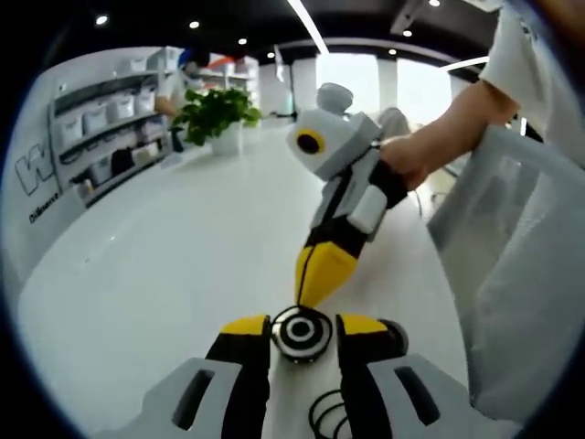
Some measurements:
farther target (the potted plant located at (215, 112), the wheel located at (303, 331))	the potted plant
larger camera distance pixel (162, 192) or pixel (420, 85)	pixel (420, 85)
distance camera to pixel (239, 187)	40.4 cm
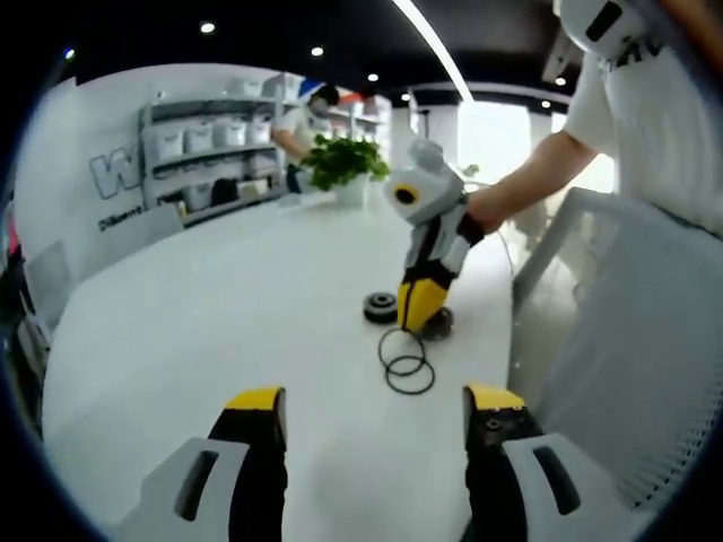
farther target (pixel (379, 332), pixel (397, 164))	pixel (397, 164)
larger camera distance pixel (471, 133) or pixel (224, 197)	pixel (471, 133)
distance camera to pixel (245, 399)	8.8 cm
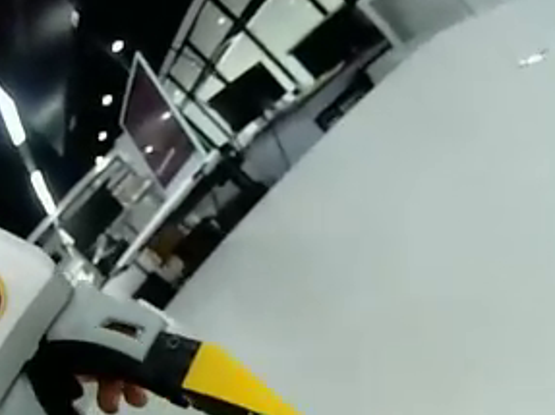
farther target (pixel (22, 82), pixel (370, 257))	pixel (22, 82)
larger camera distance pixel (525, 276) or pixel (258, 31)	pixel (258, 31)
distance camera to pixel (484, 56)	49.0 cm
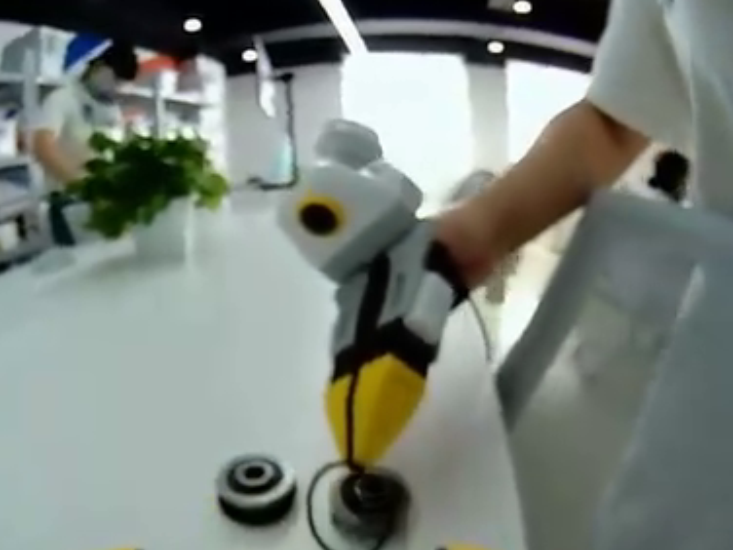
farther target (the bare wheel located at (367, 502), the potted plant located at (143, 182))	the potted plant
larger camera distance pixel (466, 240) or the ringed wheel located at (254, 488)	pixel (466, 240)
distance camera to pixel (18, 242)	193.2 cm
